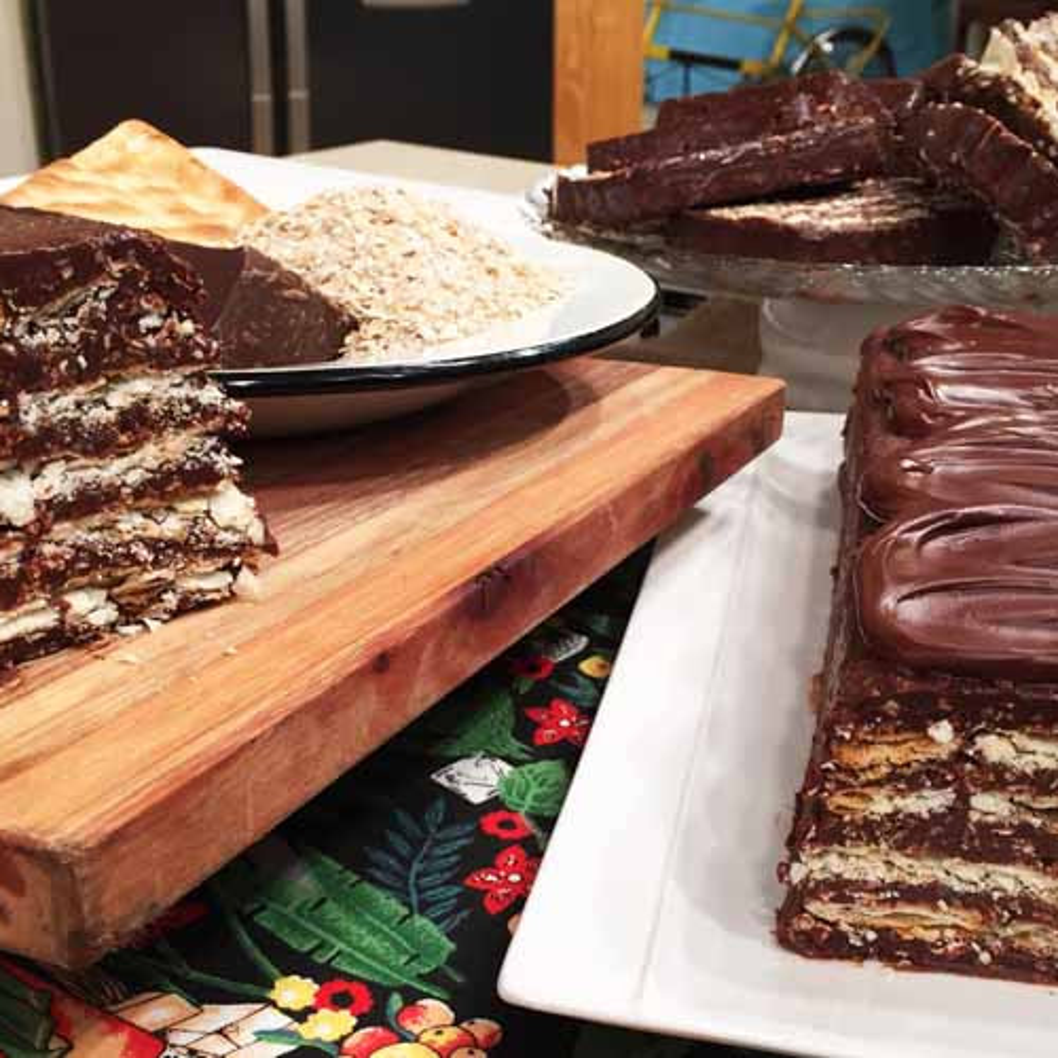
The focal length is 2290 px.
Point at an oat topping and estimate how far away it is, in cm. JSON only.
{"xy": [405, 267], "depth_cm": 71.3}
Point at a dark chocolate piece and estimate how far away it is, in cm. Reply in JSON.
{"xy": [726, 174], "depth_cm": 86.9}
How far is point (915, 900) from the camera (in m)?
0.546
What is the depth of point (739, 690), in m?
0.629
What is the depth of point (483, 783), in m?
0.602
